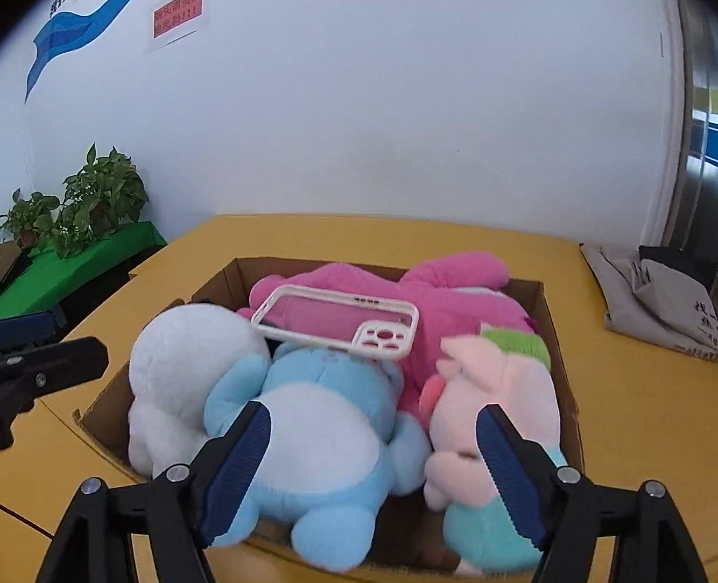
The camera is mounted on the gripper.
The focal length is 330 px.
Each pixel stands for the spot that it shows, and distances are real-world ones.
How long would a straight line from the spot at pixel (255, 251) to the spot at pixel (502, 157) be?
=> Around 61.7cm, point to point.
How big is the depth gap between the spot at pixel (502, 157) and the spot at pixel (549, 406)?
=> The spot at pixel (502, 157) is farther by 51.1cm.
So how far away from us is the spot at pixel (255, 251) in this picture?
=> Roughly 72.0cm from the viewpoint.
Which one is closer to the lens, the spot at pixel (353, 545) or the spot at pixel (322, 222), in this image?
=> That's the spot at pixel (353, 545).
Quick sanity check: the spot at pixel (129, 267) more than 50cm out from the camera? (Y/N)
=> Y
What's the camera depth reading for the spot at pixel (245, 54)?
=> Close to 70.2cm.
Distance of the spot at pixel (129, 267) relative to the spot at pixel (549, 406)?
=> approx 136.9cm
